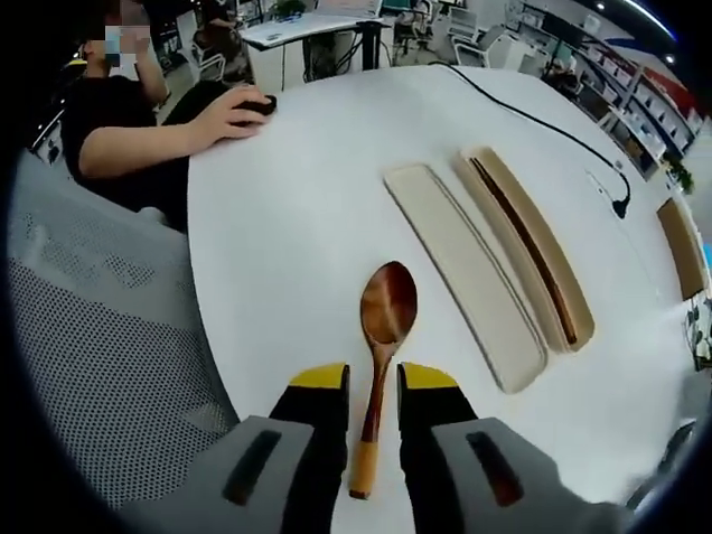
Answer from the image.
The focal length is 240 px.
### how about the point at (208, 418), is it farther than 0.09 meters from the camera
yes

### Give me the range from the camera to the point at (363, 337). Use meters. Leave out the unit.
0.168

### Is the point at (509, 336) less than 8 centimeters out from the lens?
no

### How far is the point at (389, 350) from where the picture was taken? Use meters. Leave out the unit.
0.156

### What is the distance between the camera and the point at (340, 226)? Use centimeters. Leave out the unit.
20.8

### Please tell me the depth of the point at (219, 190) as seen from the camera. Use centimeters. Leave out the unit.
23.8

